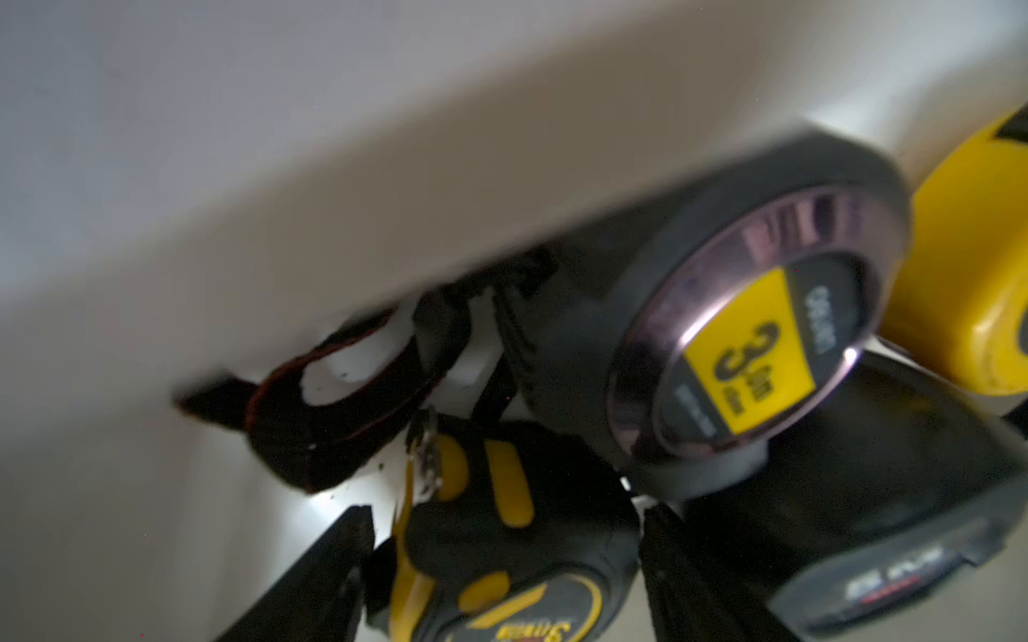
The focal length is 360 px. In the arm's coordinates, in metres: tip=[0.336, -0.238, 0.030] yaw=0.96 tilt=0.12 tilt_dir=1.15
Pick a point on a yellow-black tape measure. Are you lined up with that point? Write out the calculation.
Yellow-black tape measure: pixel (517, 578)
Going straight down, the gripper lands at: (508, 517)
Gap right in the picture ≈ -0.001 m
Gap up in the picture ≈ 0.010 m (measured parallel to the ground, though from here the point appears below the landing spot)
Picture right, in the arm's axes = (cos(yaw), sin(yaw)) = (cos(0.96), sin(0.96)) = (0.574, 0.819)
Picture up, in the arm's axes = (-sin(yaw), cos(yaw)) = (-0.819, 0.574)
Move = gap right × picture right + gap up × picture up = -0.001 × (0.574, 0.819) + 0.010 × (-0.819, 0.574) = (-0.009, 0.005) m
New position = tip + move = (0.336, -0.238) + (-0.009, 0.005) = (0.327, -0.233) m
Distance to move = √((-0.009)² + 0.005²) = 0.010 m
Lined up (within 0.02 m)? 0.010 < 0.02, so yes
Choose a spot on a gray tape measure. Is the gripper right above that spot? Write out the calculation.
Gray tape measure: pixel (746, 356)
Going straight down, the gripper lands at: (508, 517)
Gap right in the picture ≈ 0.031 m
Gap up in the picture ≈ 0.060 m
Picture right, in the arm's axes = (cos(yaw), sin(yaw)) = (cos(0.96), sin(0.96)) = (0.574, 0.819)
Picture up, in the arm's axes = (-sin(yaw), cos(yaw)) = (-0.819, 0.574)
Move = gap right × picture right + gap up × picture up = 0.031 × (0.574, 0.819) + 0.060 × (-0.819, 0.574) = (-0.031, 0.060) m
New position = tip + move = (0.336, -0.238) + (-0.031, 0.060) = (0.305, -0.178) m
Distance to move = √((-0.031)² + 0.060²) = 0.068 m
Lined up (within 0.02 m)? 0.068 ≥ 0.02, so no
